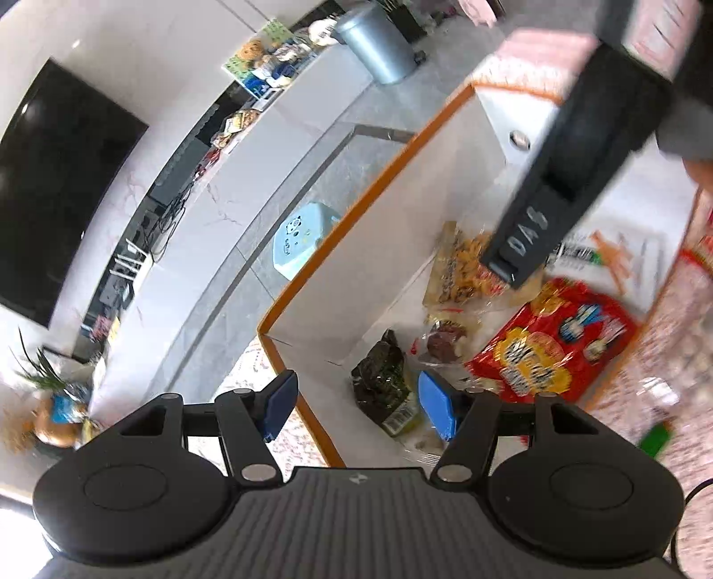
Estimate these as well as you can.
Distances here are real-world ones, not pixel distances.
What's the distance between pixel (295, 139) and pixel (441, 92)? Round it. 2 feet.
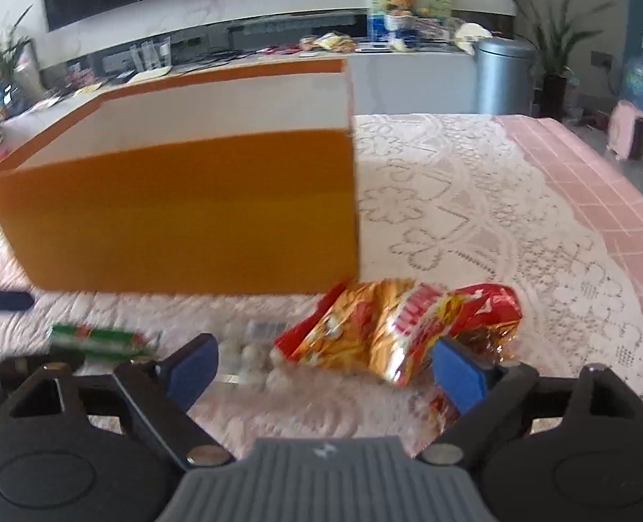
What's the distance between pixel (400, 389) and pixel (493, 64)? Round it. 5 feet.
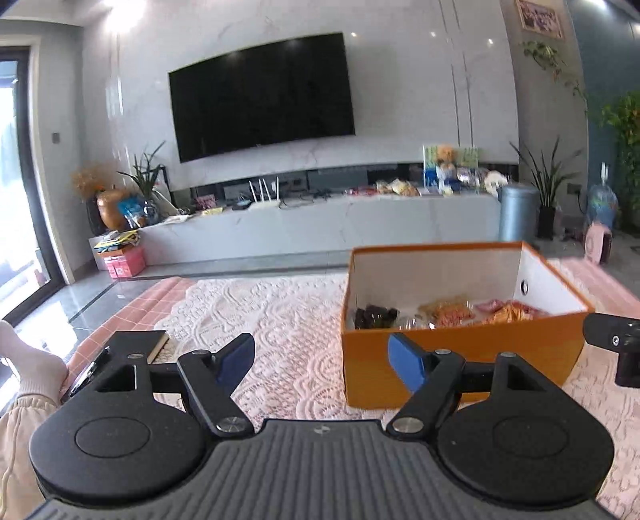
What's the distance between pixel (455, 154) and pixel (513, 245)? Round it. 5 feet.
